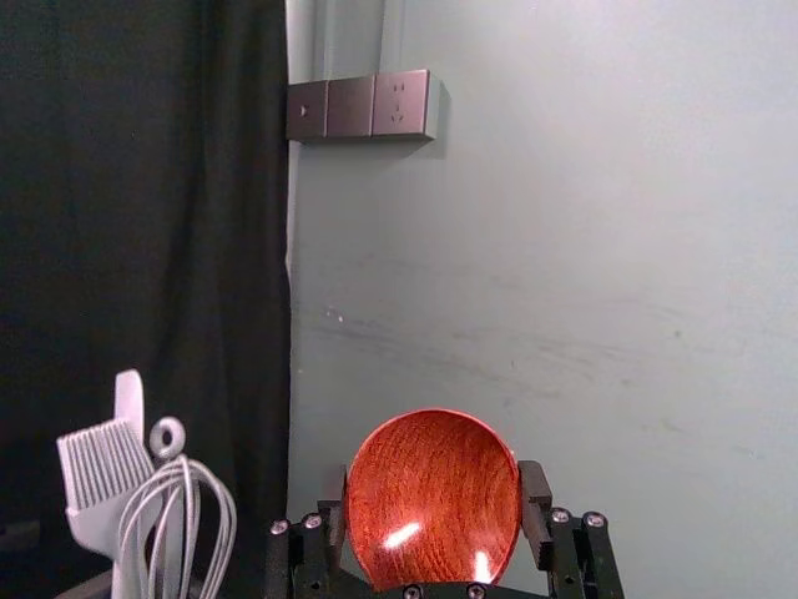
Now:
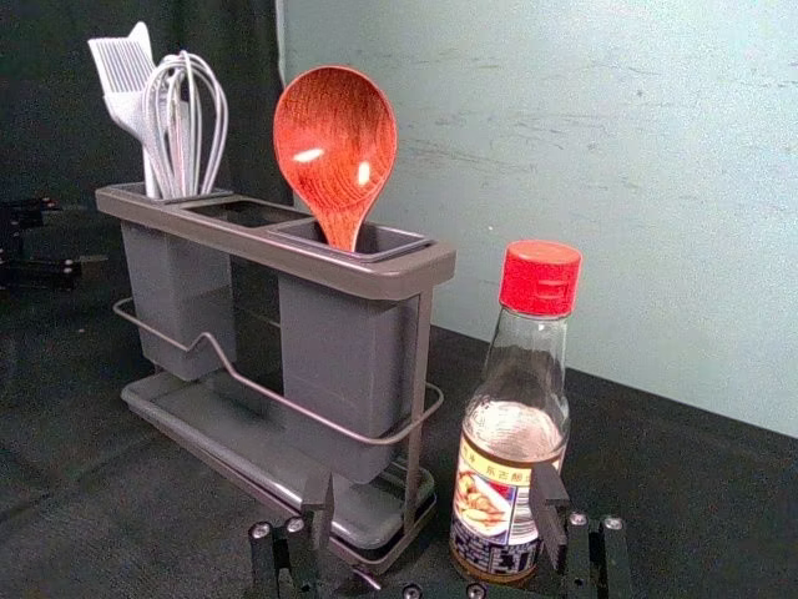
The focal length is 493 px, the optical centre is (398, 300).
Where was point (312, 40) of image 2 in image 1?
[322, 238]
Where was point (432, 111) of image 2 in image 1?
[447, 322]
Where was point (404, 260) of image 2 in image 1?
out of view
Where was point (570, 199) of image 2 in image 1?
[604, 433]
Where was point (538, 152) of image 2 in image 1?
[565, 379]
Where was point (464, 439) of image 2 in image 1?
out of view
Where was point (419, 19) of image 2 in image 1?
[436, 232]
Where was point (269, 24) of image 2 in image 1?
[280, 221]
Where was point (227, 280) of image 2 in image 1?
out of view
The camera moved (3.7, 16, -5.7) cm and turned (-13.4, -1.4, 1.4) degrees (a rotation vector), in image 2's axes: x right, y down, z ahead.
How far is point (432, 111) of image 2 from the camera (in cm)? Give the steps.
Match in image 1: (447, 322)
Lens distortion: small
Without the rotation = (447, 322) rotated by (13.4, 1.4, -1.4) degrees = (459, 204)
Shift in y = 204 - 111 = 93 px
Pixels from centre = 204 - 300 = -96 px
Depth = (focal length * move down - pixels from centre * move ahead) / shift = (493 * 16 - (-96) * (-5.7)) / 93 = (7888 - 547.2) / 93 = 7340.8 / 93 = 78.9 cm
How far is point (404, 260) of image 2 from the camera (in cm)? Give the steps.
Match in image 1: out of view, so can't triangulate
Depth by eye ≈ 20.3 cm
